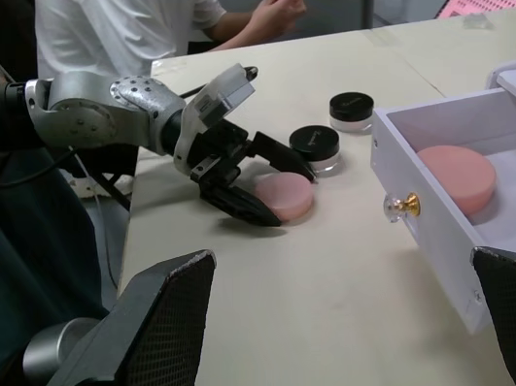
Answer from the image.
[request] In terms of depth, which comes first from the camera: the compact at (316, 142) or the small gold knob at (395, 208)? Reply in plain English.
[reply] Of the compact at (316, 142) and the small gold knob at (395, 208), the camera is closer to the small gold knob.
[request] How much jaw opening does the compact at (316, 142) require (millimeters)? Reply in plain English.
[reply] A grasp on the compact at (316, 142) requires a jaw opening of about 46 mm.
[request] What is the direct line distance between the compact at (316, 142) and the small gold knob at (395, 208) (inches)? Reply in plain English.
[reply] The estimated distance from the small gold knob at (395, 208) to the compact at (316, 142) is 7.8 in.
